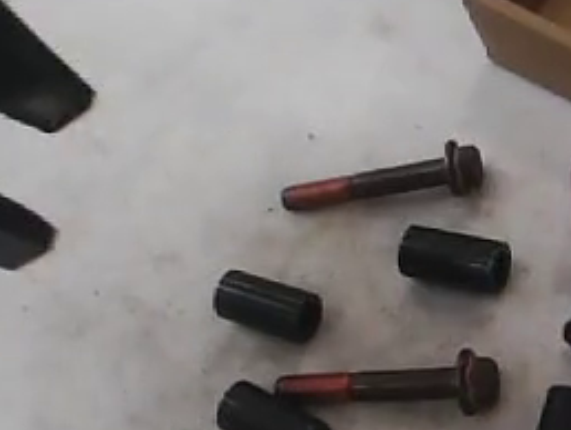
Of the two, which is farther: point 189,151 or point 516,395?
point 189,151

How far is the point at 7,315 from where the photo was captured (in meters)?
0.42

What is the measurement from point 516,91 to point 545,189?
4.4 cm

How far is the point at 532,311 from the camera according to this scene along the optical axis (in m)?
0.34

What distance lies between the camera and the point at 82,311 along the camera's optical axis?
0.41 meters

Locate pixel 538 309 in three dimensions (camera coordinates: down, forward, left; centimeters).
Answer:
(3.0, 34.4, -8.2)

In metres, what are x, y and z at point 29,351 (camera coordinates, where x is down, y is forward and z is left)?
(0.051, 0.412, 0.094)

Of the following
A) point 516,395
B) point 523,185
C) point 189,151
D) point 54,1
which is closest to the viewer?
point 516,395

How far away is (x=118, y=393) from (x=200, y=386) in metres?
0.03

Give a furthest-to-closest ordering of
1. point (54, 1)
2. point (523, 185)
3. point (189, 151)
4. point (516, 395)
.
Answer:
point (54, 1) → point (189, 151) → point (523, 185) → point (516, 395)

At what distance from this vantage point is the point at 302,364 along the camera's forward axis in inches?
14.41

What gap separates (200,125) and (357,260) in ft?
0.32

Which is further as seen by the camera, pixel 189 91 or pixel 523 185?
pixel 189 91

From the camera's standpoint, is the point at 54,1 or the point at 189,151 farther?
the point at 54,1

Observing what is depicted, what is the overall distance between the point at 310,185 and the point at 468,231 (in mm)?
60

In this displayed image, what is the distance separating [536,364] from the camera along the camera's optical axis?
0.34 m

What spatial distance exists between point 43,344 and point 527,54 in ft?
0.68

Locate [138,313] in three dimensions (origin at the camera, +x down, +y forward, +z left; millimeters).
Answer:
(36, 401, 53)

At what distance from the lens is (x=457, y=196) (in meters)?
0.37

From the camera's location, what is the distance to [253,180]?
1.358 ft

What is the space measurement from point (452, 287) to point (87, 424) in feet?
0.45

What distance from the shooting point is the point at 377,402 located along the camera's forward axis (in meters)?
0.35

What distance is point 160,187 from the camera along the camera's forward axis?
0.43 m
